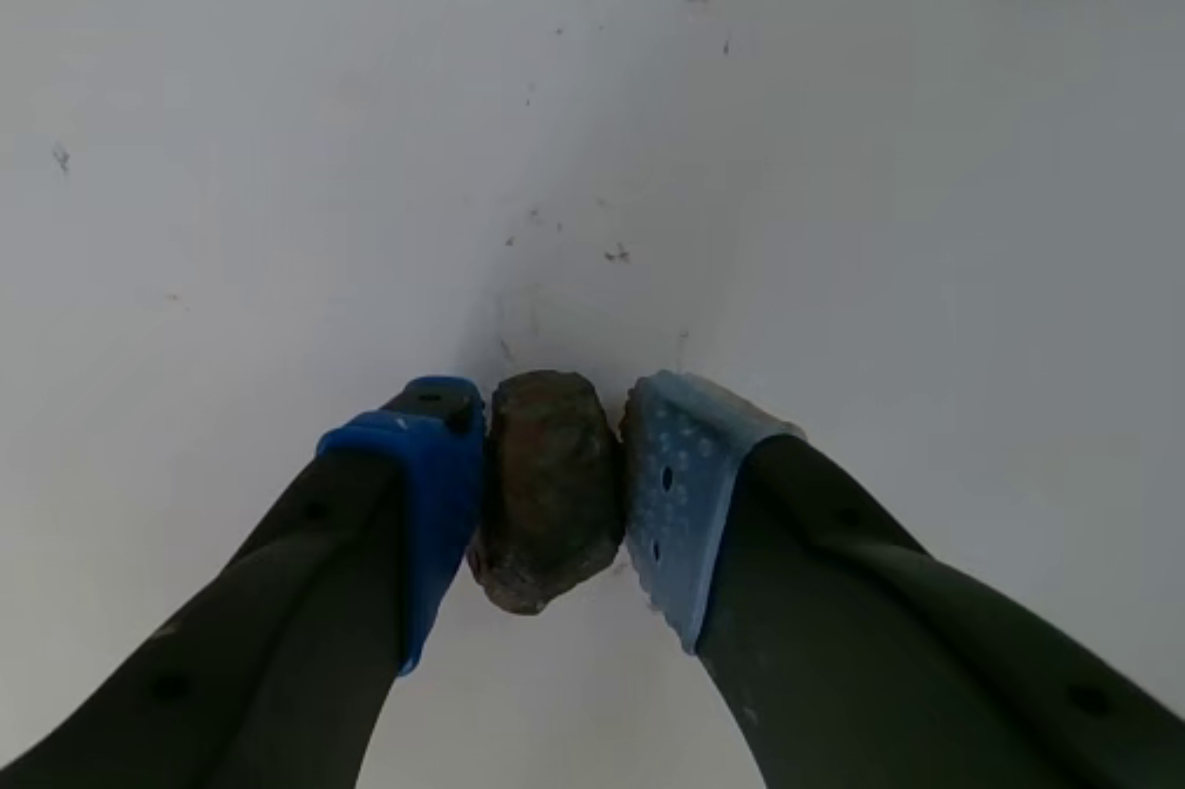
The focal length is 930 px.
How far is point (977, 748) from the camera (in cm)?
7.2
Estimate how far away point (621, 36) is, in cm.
10.7
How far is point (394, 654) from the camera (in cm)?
11.6
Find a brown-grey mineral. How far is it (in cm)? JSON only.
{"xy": [546, 509], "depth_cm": 11.9}
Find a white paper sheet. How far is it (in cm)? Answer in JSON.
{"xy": [181, 186], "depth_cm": 11.1}
